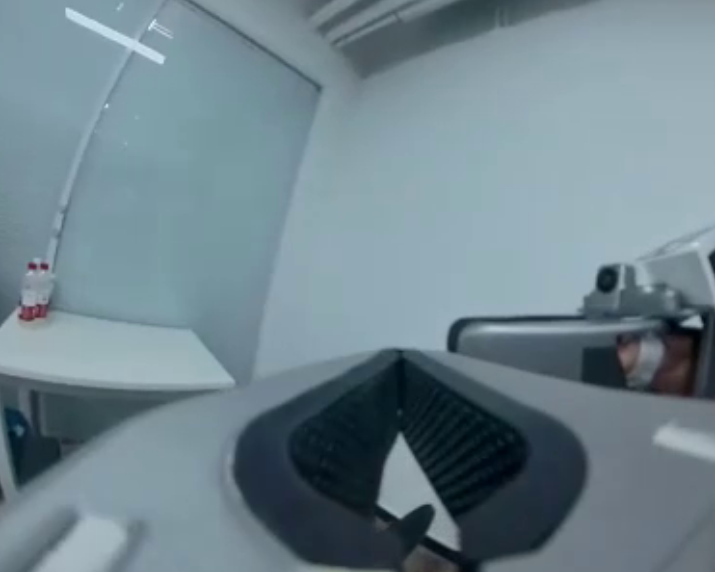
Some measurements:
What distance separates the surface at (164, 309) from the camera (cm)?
124.6 centimetres.
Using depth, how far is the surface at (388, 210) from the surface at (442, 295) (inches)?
19.1 inches or so.
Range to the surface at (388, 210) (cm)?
It's roughly 132.1 centimetres from the lens.
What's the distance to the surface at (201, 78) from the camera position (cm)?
105.7 centimetres or so.
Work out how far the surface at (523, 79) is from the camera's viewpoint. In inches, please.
35.2 inches or so.
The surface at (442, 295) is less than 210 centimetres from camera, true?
Yes
